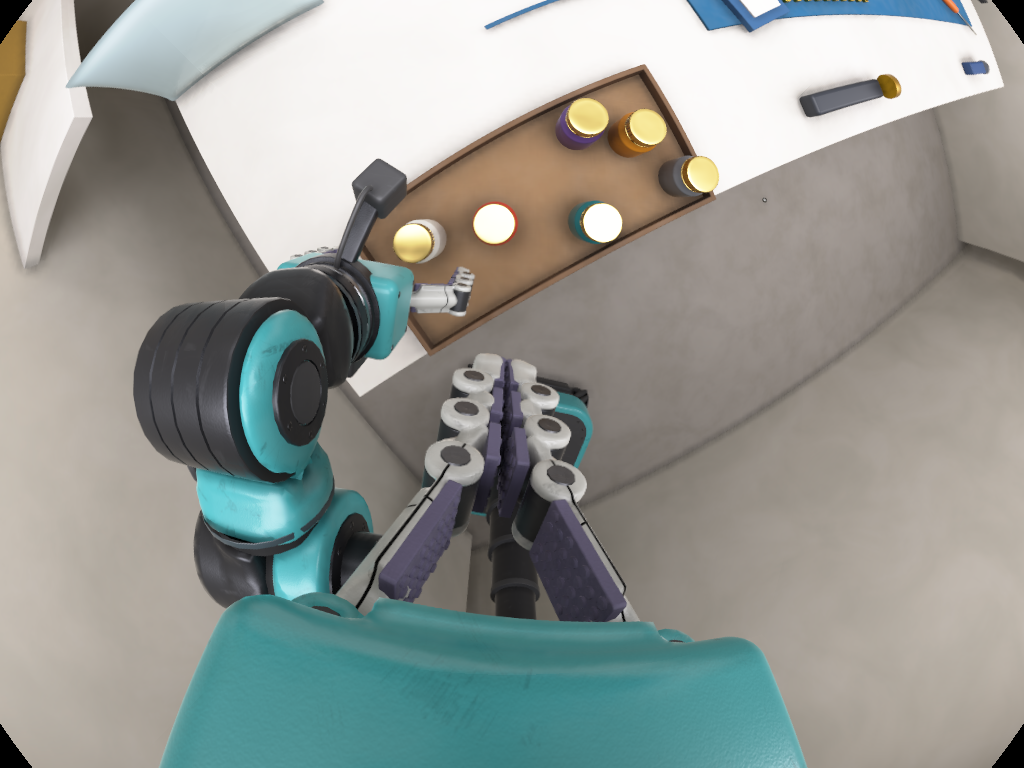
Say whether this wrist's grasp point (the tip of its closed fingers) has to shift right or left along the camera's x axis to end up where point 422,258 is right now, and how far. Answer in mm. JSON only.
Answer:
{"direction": "left", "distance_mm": 100}

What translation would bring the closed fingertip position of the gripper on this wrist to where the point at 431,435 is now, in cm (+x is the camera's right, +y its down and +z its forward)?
(-32.9, 20.8, 135.0)

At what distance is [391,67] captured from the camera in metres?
0.37

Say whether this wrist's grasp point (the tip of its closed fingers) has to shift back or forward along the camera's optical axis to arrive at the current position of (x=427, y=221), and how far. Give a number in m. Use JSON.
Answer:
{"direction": "forward", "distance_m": 0.268}

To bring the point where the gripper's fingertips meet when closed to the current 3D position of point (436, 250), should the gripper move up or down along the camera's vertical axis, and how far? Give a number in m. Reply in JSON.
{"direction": "up", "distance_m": 0.171}

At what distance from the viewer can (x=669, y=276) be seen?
4.017 feet

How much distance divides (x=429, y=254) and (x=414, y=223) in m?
0.04

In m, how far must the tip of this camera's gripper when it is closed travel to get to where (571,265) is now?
0.39

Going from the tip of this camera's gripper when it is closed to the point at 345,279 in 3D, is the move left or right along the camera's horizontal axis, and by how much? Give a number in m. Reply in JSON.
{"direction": "left", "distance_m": 0.083}

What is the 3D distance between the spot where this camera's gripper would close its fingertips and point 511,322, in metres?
1.17

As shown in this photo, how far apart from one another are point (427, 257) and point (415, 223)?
0.156ft

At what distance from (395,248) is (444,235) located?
0.09m

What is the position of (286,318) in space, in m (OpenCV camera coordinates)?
(-0.076, -0.022, 0.108)

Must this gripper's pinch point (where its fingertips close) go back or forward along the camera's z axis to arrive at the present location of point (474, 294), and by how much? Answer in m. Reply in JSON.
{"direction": "forward", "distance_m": 0.364}

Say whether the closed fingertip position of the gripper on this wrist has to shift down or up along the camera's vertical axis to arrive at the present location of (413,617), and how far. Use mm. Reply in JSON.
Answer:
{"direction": "down", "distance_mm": 26}

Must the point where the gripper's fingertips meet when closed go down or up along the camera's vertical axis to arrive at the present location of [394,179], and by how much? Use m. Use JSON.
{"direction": "up", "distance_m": 0.117}

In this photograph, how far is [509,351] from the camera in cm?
134.6

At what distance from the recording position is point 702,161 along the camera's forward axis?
1.155 feet

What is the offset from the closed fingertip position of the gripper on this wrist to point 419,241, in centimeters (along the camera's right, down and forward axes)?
(-10.2, -17.0, 24.8)

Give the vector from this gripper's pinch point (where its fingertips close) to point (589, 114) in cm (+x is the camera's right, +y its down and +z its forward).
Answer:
(9.2, -30.9, 18.4)
